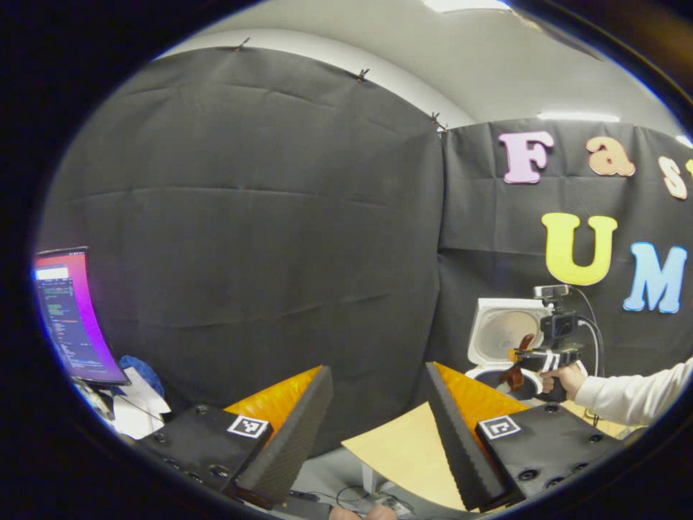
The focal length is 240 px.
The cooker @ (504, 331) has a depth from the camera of 57 centimeters.
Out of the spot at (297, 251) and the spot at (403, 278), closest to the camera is the spot at (297, 251).
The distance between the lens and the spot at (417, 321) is 108 centimeters.
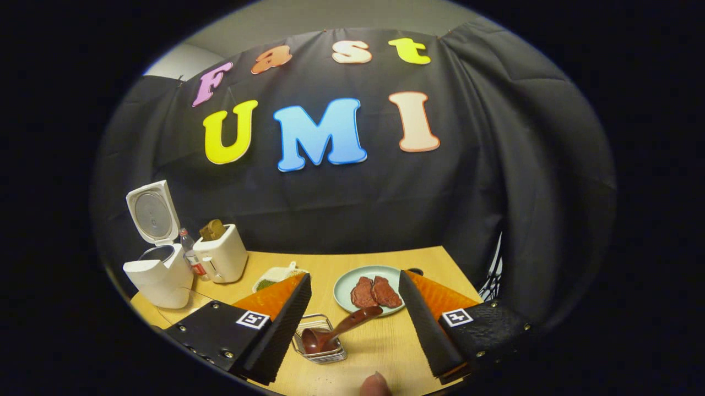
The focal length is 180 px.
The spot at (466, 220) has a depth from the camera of 63 centimeters.
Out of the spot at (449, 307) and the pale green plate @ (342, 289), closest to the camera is the spot at (449, 307).
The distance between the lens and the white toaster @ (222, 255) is 41 centimeters.
